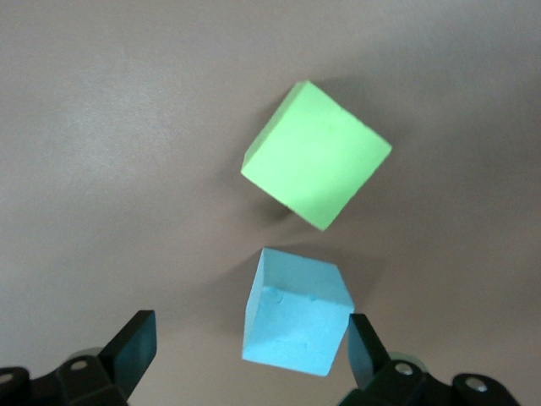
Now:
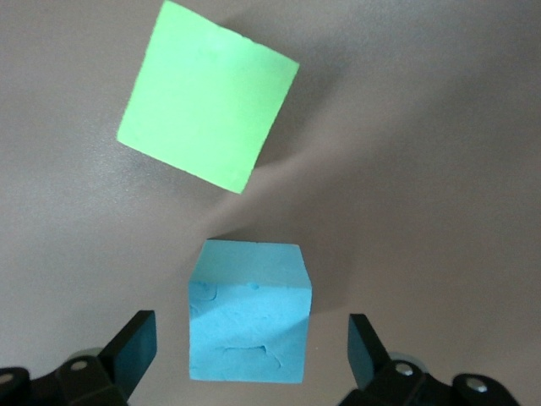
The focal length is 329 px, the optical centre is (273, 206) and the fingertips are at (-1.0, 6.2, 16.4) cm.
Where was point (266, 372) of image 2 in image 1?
[302, 363]
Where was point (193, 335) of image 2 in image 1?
[255, 325]
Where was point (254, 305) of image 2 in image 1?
[307, 312]
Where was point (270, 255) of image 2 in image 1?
[316, 271]
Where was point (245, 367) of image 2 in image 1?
[287, 356]
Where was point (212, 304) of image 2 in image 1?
[277, 305]
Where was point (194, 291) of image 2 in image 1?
[266, 294]
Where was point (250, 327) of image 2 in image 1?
[300, 328]
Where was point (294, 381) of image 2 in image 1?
[321, 374]
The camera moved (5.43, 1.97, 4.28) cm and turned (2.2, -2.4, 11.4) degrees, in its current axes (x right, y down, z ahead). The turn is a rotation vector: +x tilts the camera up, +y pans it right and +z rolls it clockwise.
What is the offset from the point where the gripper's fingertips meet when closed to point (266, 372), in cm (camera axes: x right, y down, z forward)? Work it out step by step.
Match in image 1: (302, 363)
Lens distortion: small
Without the rotation = (302, 363) rotated by (-2.2, 2.4, -11.4) degrees = (349, 369)
Shift in x = 349 - 266 = 83 px
Pixels from centre = 349 - 273 = 76 px
Depth = (focal length * move right - pixels from centre * move ahead) / shift = (329 * 5.43 - 76 * 4.28) / 83 = (1786.47 - 325.28) / 83 = 1461.19 / 83 = 17.6 cm
Right of the camera = (x - centre x) * depth / focal length = (266 - 273) * 17.6 / 329 = -0.4 cm
Down from the camera = (y - centre y) * depth / focal length = (372 - 206) * 17.6 / 329 = 8.9 cm
Offset = (right, down, depth) - fingertips = (-0.4, 8.9, 17.6) - (-1.0, 6.2, 16.4) = (0.6, 2.7, 1.2) cm
Would closing now pinch that exact spot? no
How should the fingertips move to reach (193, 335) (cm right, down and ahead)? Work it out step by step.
Match in image 1: (255, 325)
Lens distortion: small
Without the rotation = (255, 325) rotated by (-2.2, 2.4, -11.4) degrees = (294, 339)
Shift in x = 294 - 193 = 101 px
Pixels from centre = 294 - 273 = 21 px
Depth = (focal length * move right - pixels from centre * move ahead) / shift = (329 * 5.43 - 21 * 4.28) / 101 = (1786.47 - 89.88) / 101 = 1696.59 / 101 = 16.8 cm
Right of the camera = (x - centre x) * depth / focal length = (193 - 273) * 16.8 / 329 = -4.1 cm
Down from the camera = (y - centre y) * depth / focal length = (335 - 206) * 16.8 / 329 = 6.6 cm
Offset = (right, down, depth) - fingertips = (-4.1, 6.6, 16.8) - (-1.0, 6.2, 16.4) = (-3.1, 0.4, 0.4) cm
Would closing now pinch that exact spot? maybe
